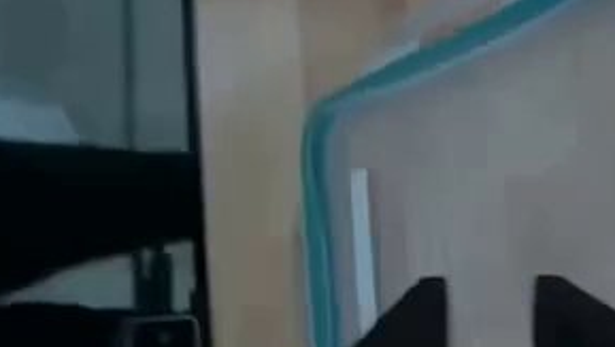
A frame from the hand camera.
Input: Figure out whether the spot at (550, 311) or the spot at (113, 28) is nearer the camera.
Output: The spot at (550, 311).
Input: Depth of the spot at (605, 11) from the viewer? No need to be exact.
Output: ~24cm.
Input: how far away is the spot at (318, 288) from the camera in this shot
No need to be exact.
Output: ~37cm.
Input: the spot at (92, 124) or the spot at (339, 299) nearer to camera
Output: The spot at (339, 299).
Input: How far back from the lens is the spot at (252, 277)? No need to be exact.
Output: ~42cm.
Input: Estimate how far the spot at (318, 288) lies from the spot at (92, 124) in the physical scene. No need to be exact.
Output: ~248cm.
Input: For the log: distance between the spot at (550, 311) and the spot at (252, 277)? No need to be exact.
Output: ~34cm.
